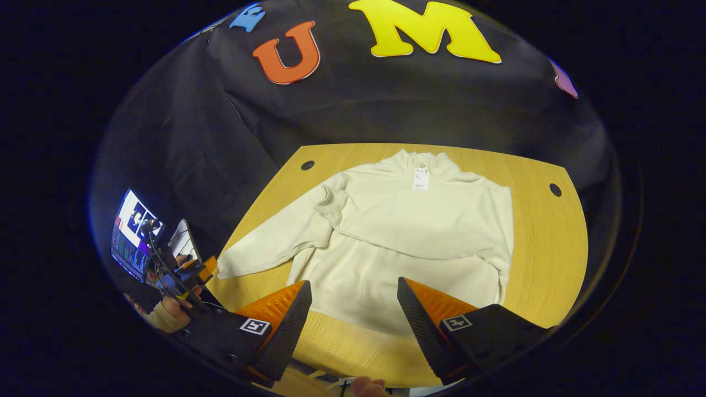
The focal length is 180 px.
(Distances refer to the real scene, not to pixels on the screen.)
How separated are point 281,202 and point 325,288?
34.5cm

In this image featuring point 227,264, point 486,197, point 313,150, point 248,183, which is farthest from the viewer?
point 248,183

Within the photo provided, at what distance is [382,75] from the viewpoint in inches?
14.77

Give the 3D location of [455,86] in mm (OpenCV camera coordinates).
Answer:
(271, -355, 314)

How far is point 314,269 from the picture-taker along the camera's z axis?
338 millimetres

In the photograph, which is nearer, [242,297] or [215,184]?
[242,297]

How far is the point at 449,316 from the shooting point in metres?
0.07

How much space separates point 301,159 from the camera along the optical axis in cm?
67.9

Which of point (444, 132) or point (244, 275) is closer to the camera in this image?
point (244, 275)

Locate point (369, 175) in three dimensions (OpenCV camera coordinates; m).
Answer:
(0.044, -0.089, 0.489)

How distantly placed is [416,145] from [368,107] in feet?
0.71

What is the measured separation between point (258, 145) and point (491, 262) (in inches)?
41.15

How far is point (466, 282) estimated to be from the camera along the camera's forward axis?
0.781ft

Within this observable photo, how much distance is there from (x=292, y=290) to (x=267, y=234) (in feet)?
1.26

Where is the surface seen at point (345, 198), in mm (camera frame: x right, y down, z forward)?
(-21, -11, 436)

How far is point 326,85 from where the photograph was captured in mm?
461

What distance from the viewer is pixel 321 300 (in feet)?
0.96

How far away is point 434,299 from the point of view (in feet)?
0.32

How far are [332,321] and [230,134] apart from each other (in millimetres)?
942

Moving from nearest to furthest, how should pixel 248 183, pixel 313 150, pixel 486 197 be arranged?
1. pixel 486 197
2. pixel 313 150
3. pixel 248 183

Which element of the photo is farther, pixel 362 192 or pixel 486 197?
pixel 362 192

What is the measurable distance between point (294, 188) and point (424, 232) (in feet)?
1.40

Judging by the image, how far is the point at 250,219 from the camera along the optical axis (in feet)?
1.70
